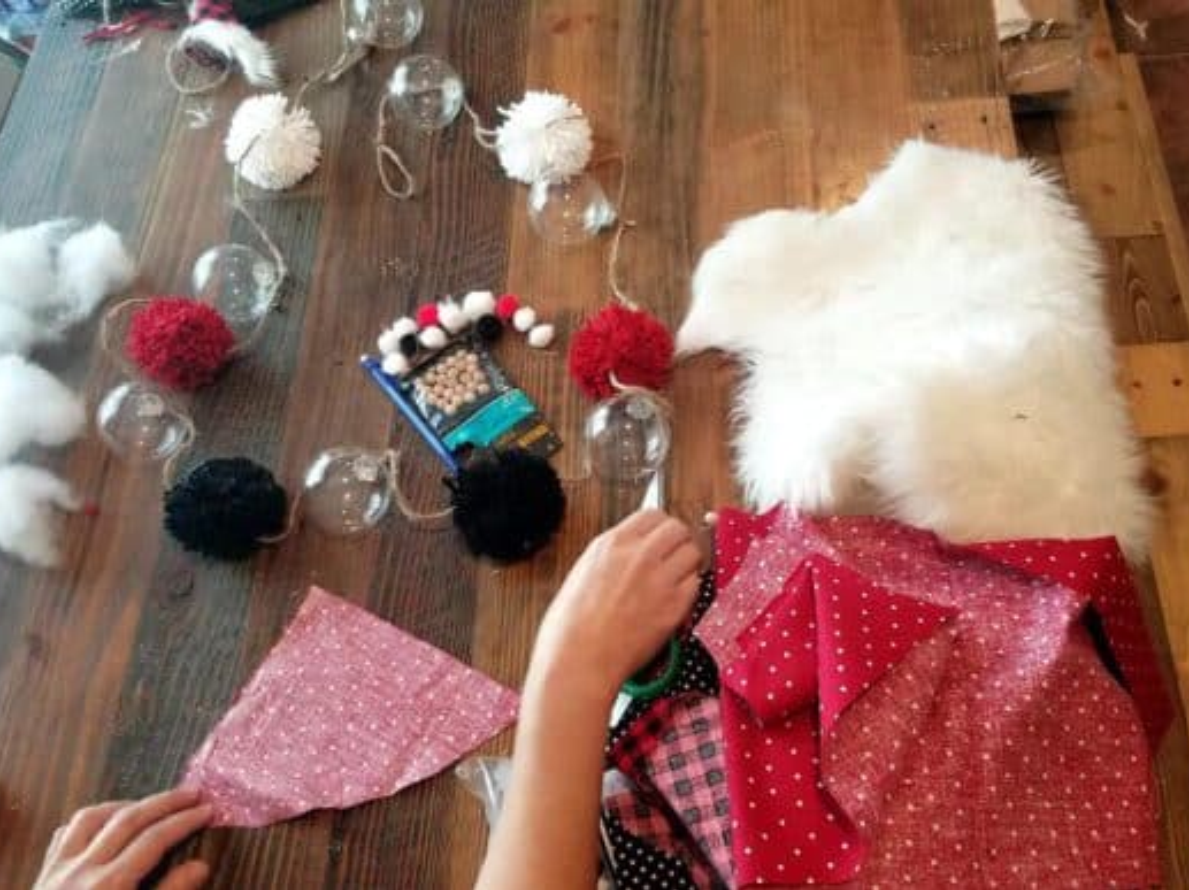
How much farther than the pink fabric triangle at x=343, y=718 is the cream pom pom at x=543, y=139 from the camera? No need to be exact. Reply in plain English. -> Around 14 cm deeper.
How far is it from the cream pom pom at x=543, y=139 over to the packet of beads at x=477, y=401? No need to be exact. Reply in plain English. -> It comes to 21 cm.
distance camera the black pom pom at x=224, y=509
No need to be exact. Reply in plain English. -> Somewhere near 91 cm.
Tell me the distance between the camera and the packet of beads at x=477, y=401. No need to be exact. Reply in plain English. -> Maybe 96 cm.
